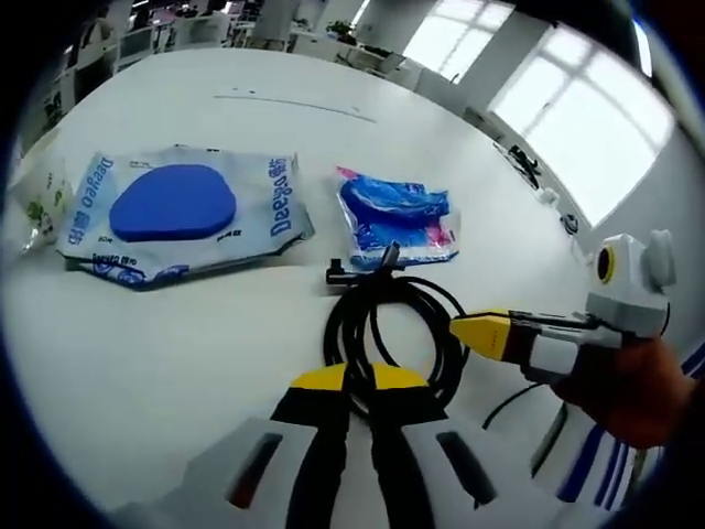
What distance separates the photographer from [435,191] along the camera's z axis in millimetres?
312

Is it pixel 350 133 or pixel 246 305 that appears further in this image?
pixel 350 133

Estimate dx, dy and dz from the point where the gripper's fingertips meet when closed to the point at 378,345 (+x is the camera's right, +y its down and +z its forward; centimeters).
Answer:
(1.5, 0.6, 2.7)

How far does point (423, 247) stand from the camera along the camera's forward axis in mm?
226

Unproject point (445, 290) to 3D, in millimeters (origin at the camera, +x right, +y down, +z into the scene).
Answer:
(82, 27, 211)

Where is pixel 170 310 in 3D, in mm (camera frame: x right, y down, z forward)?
(-116, 29, 106)

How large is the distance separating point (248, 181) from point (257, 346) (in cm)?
12.9

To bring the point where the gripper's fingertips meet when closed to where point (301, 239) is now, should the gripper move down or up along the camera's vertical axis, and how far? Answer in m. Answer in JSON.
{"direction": "up", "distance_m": 0.065}

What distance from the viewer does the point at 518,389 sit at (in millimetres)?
184

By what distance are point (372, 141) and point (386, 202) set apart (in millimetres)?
172

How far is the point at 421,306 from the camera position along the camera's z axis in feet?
0.604

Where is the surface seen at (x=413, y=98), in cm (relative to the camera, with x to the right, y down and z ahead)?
(20.7, -62.9, 71.7)

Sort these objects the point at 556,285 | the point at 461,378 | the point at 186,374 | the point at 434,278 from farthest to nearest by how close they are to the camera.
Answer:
the point at 556,285, the point at 434,278, the point at 461,378, the point at 186,374

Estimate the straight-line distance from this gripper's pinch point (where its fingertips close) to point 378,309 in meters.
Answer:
0.052

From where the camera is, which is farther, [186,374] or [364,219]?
[364,219]

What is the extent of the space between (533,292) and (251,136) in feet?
1.506

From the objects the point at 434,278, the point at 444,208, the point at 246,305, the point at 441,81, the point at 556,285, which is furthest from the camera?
the point at 441,81

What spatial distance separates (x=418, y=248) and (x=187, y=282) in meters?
0.197

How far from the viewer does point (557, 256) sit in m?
0.509

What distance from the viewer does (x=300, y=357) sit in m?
0.129

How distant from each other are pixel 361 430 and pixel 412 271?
0.138 meters

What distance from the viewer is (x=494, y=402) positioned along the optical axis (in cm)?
16.4

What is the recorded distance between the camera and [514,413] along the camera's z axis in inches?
6.50

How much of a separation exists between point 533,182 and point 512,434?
1.466m

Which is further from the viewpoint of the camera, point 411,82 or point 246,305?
point 411,82

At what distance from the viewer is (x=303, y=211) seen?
0.501 ft

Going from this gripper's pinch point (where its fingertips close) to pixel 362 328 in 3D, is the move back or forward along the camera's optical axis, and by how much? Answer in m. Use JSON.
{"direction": "forward", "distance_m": 0.027}
